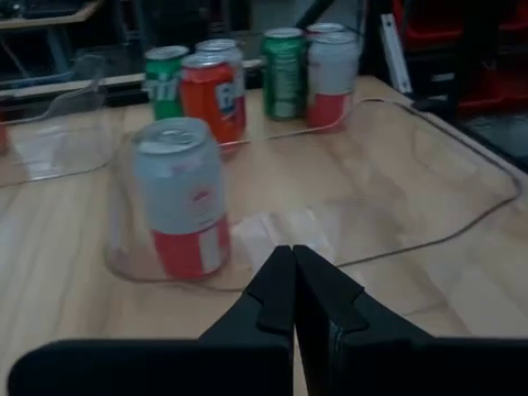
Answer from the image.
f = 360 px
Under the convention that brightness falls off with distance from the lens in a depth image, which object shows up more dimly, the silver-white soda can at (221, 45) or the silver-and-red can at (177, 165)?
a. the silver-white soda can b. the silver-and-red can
a
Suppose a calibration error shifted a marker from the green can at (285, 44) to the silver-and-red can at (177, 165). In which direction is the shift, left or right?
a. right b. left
b
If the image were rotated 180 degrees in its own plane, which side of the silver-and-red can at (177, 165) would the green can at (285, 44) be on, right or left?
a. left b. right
a
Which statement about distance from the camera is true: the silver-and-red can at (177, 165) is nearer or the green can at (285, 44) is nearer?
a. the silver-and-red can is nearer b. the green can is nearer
a
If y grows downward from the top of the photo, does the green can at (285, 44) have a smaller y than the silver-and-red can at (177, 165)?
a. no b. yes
b
